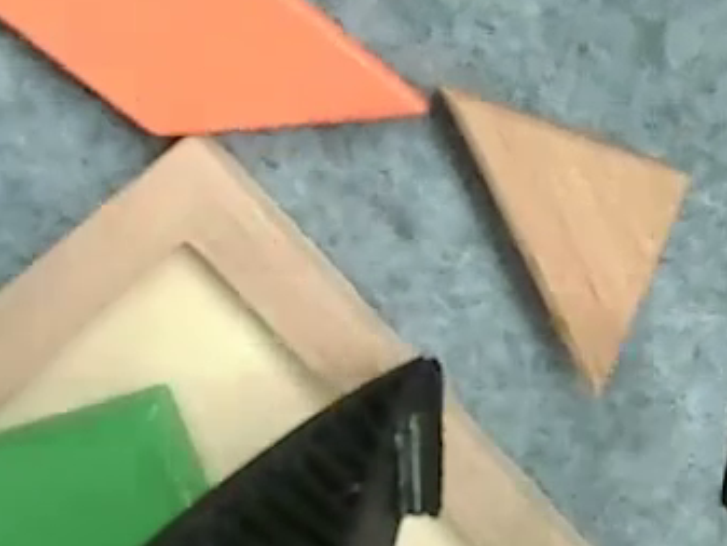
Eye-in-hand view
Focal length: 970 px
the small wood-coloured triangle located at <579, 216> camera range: 5.1 inches.
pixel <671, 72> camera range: 5.1 inches.
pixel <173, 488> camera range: 5.3 inches.
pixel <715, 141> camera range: 5.2 inches.
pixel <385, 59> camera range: 5.2 inches.
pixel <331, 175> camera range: 5.3 inches.
